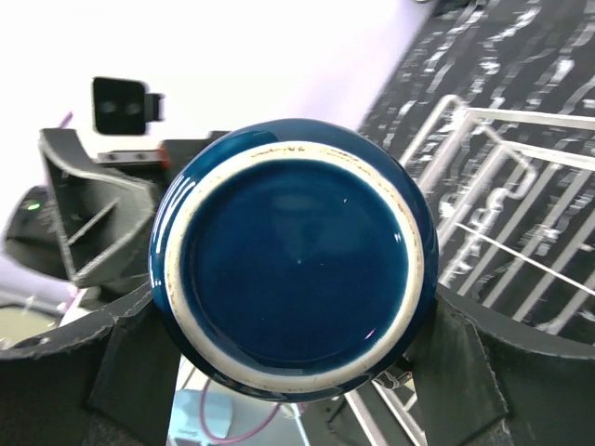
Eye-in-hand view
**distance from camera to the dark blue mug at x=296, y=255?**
9.9 centimeters

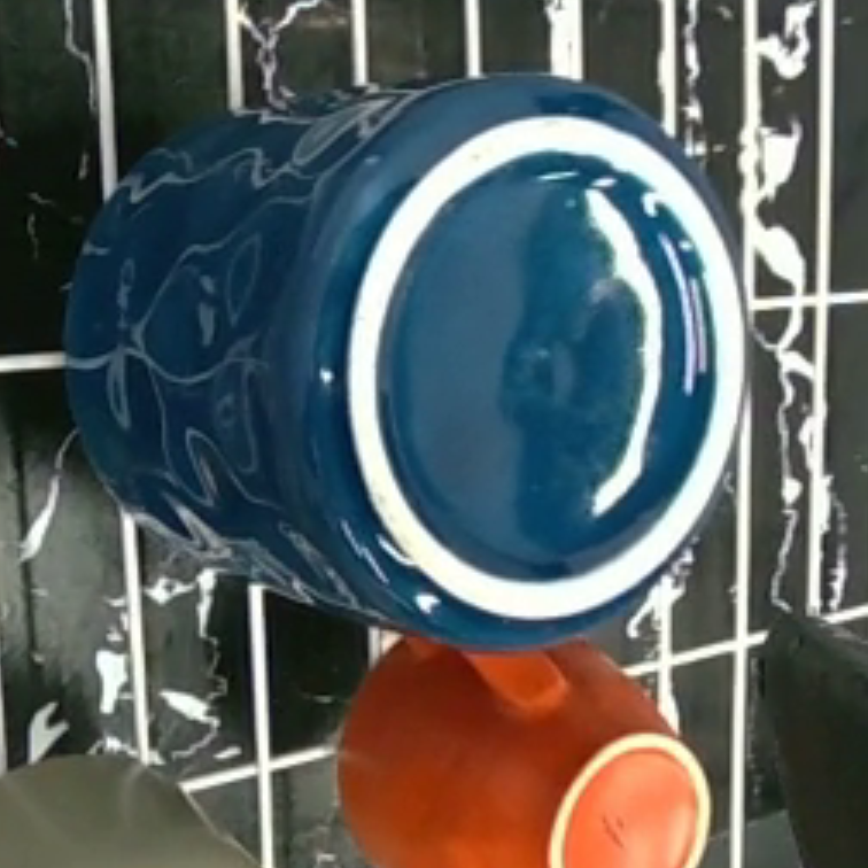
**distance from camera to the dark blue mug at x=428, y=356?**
17.7 centimeters

